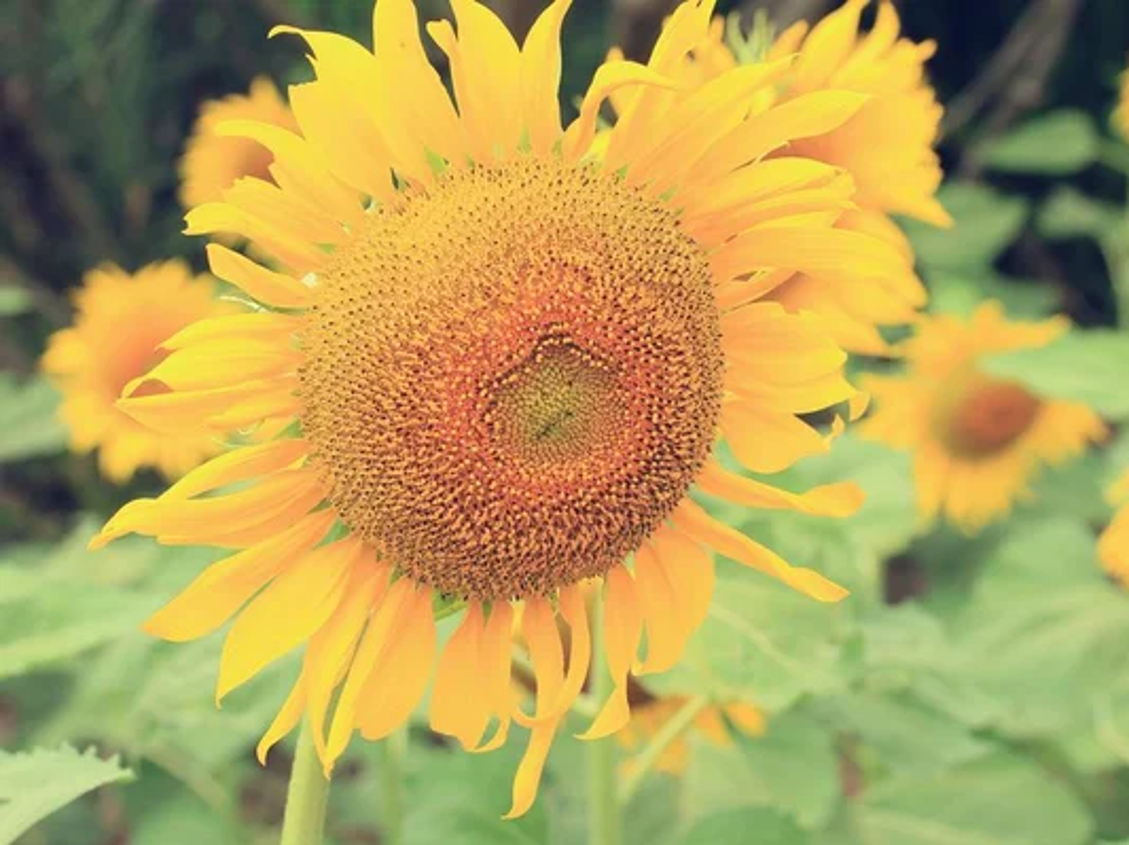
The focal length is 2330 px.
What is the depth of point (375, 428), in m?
0.833
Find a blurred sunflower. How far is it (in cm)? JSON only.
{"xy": [973, 416], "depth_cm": 169.6}
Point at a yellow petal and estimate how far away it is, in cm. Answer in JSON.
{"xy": [236, 581], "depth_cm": 84.2}
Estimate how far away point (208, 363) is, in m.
0.827
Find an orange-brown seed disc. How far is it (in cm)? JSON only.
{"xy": [513, 375], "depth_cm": 84.3}
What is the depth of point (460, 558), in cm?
84.1
